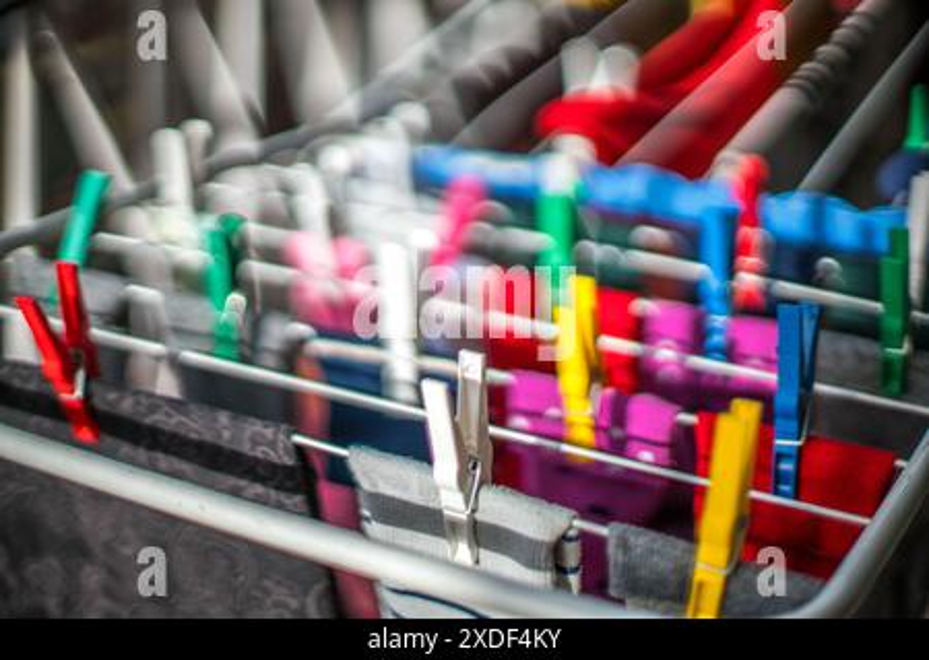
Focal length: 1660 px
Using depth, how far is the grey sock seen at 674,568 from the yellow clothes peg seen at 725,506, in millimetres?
38
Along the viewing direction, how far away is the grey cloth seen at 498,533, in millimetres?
602
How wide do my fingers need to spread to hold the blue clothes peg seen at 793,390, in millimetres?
13
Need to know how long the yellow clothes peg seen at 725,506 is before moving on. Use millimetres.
75
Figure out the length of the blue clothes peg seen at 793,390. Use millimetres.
70
